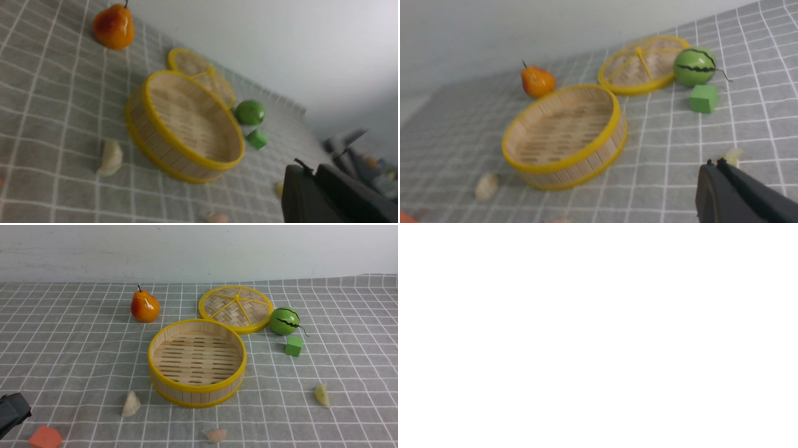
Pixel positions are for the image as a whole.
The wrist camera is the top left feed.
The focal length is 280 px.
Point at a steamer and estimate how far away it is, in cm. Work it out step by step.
Location: (155, 145)
Edge pixels: (135, 90), (233, 167)
Size in pixels = √((233 − 135)² + (167 − 90)²) = 125 px
Actual size ≈ 20.9 cm
Depth = focal length × actual size / size in pixels = 280 × 20.9 / 125 = 46.8 cm
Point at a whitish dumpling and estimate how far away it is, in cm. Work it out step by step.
Location: (110, 158)
Edge pixels: (106, 176), (115, 140)
Size in pixels = √((115 − 106)² + (176 − 140)²) = 37 px
Actual size ≈ 5.3 cm
Depth = focal length × actual size / size in pixels = 280 × 5.3 / 37 = 40.1 cm
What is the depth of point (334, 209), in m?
0.088
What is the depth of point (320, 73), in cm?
98.8
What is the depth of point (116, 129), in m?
0.443
